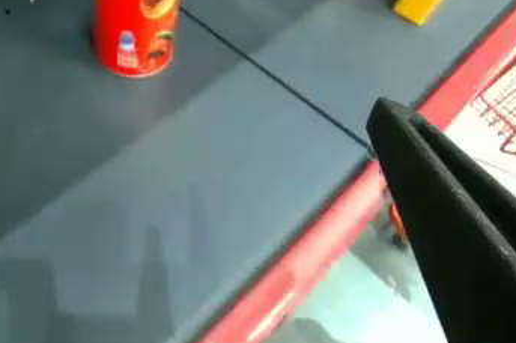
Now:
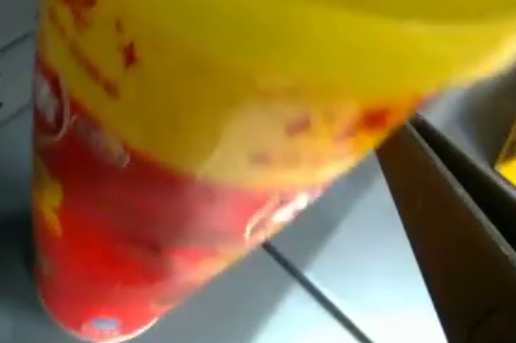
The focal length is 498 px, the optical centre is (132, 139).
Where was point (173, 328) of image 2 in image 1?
[167, 76]
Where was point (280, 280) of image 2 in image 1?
[231, 60]
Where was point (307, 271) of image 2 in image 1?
[248, 57]
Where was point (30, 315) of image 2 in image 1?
[93, 66]
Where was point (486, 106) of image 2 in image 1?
out of view
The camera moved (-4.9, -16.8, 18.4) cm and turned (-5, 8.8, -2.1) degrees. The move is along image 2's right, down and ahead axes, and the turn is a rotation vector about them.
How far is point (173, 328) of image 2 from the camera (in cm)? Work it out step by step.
In image 1: (167, 76)
Lens distortion: small
Without the rotation = (167, 76) rotated by (5, -8.8, 2.1) degrees = (93, 31)
Disparity in y = 31 - 328 = -297 px
Pixels from centre = 31 - 139 = -108 px
Depth = (focal length · move down - pixels from centre · move ahead) / disparity = (498 · (-16.8) - (-108) · 18.4) / (-297) = (-8366.4 - (-1987.2)) / (-297) = -6379.2 / (-297) = 21.5 cm
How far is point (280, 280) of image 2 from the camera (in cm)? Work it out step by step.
In image 1: (231, 60)
Lens distortion: small
Without the rotation = (231, 60) rotated by (5, -8.8, 2.1) degrees = (158, 19)
Disparity in y = 19 - 280 = -261 px
Pixels from centre = 19 - 139 = -120 px
Depth = (focal length · move down - pixels from centre · move ahead) / disparity = (498 · (-16.8) - (-120) · 18.4) / (-261) = (-8366.4 - (-2208)) / (-261) = -6158.4 / (-261) = 23.6 cm
